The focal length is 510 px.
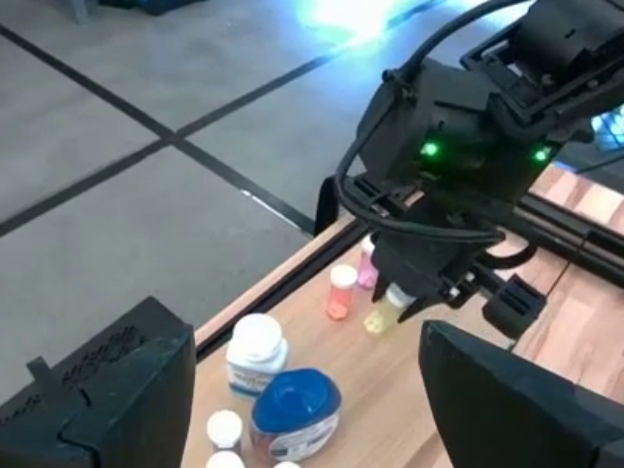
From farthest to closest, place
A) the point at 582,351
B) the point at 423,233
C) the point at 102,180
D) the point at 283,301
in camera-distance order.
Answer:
the point at 102,180, the point at 582,351, the point at 283,301, the point at 423,233

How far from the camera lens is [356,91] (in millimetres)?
2670

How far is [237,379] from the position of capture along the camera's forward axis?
1.423 ft

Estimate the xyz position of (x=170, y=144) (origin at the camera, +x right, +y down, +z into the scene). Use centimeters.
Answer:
(-63.8, -40.3, 224.1)

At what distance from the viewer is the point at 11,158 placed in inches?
82.67

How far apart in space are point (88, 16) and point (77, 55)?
1.740 ft

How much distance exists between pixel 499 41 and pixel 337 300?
0.900 feet

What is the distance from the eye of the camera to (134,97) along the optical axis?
2.503 m

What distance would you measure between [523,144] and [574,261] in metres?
0.429

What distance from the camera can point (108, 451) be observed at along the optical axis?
59 millimetres

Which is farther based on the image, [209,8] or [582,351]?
[209,8]

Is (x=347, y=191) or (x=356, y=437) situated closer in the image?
(x=347, y=191)

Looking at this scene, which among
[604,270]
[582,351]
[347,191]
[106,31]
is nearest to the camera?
[347,191]

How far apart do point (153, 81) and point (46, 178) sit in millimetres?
879

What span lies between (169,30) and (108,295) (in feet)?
6.741

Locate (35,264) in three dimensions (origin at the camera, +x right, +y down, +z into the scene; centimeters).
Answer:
(-97.8, 10.6, 168.7)

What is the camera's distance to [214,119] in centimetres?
240.9

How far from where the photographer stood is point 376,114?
13.37 inches

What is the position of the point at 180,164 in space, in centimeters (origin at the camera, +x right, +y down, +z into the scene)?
(-57.0, -29.8, 214.5)

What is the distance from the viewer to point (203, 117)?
95.04 inches

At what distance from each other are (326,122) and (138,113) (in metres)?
0.912

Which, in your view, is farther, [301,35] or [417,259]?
[301,35]

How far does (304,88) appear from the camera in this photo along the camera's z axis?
266.5 cm
